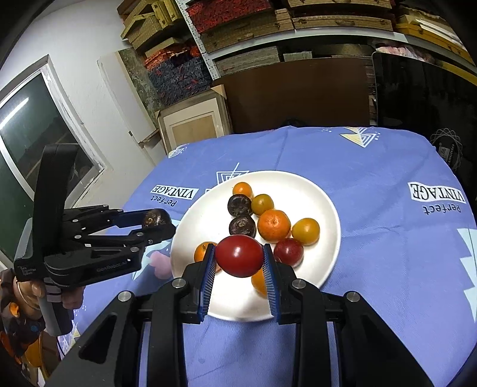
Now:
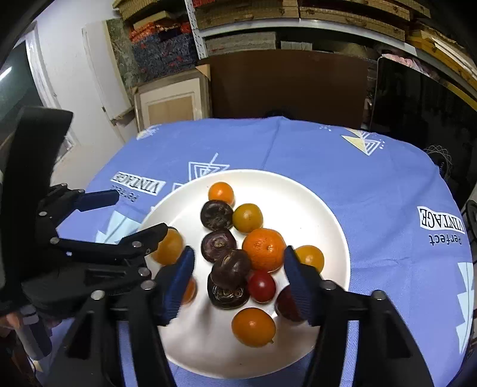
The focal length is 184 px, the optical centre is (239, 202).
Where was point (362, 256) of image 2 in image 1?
[356, 227]
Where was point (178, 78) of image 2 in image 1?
[197, 100]
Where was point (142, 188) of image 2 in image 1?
[179, 195]
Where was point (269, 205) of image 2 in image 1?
[279, 195]
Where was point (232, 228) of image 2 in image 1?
[252, 214]
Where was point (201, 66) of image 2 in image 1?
[216, 86]
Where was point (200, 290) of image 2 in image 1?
hidden
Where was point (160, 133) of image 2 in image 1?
[188, 151]
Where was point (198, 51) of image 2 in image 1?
[211, 73]
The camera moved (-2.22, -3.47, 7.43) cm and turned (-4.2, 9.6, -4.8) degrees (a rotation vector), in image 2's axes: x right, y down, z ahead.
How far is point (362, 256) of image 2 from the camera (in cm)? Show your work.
In image 1: (356, 227)
Lens distortion: too large to triangulate
Depth by eye ≈ 17.8 cm
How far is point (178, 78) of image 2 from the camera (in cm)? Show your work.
In image 1: (197, 100)
Lens distortion: too large to triangulate
Depth by eye ≈ 85.7 cm
